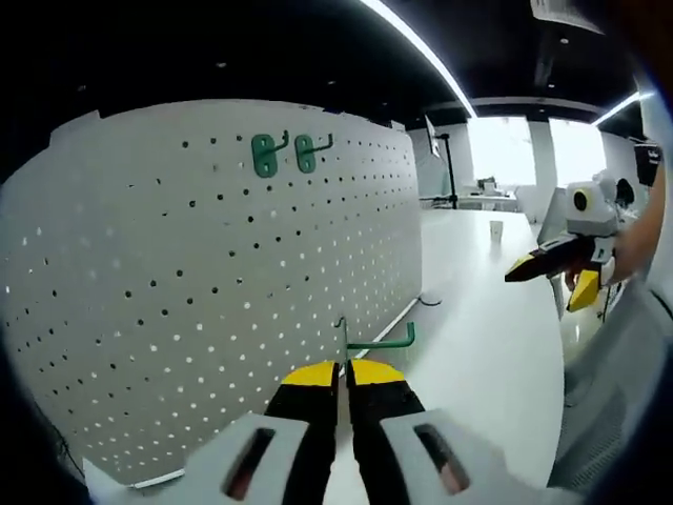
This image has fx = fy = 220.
> What is the distance between the camera and pixel [452, 110]?
Around 3930 millimetres.
> Report the depth value at pixel [154, 184].
Around 121 millimetres.
> Next: pixel [220, 357] or pixel [467, 137], which is closer to the camera?
Pixel [220, 357].
> How far is pixel [298, 216] from where the picture was taken?
Around 231 millimetres.
> Quick one: pixel [484, 118] nearer the lens than pixel [244, 319]? (Y/N)
N.
> Find the real distance, not the image one, between pixel [484, 118] and pixel [467, 137].
Around 750 millimetres.
> Taking depth into account, what's the distance between pixel [298, 216] and pixel [452, 110]?
Around 5734 millimetres.
